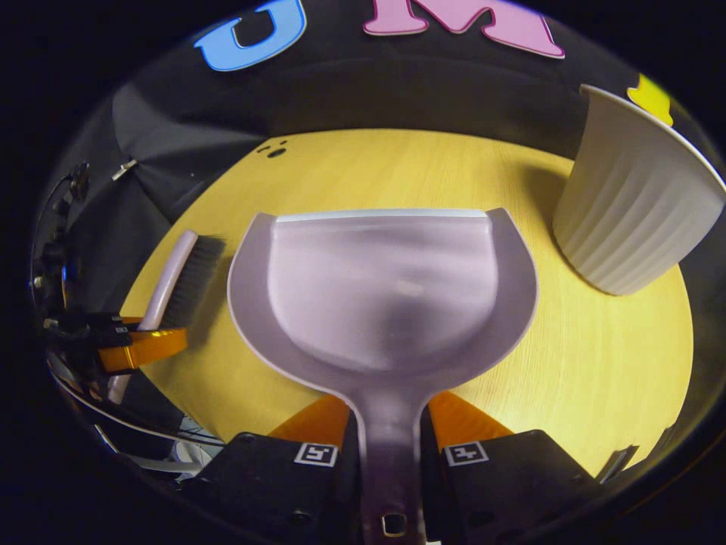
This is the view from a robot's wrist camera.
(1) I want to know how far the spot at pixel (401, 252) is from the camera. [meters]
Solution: ~0.173 m.
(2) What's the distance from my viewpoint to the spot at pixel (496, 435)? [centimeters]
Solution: ~6.4 cm.
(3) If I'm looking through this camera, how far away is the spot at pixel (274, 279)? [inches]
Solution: ~6.9 in.
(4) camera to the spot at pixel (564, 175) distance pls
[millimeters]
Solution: ~314 mm.
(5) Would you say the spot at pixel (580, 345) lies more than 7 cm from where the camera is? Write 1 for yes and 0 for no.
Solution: 1
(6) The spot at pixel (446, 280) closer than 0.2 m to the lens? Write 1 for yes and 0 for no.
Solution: 1
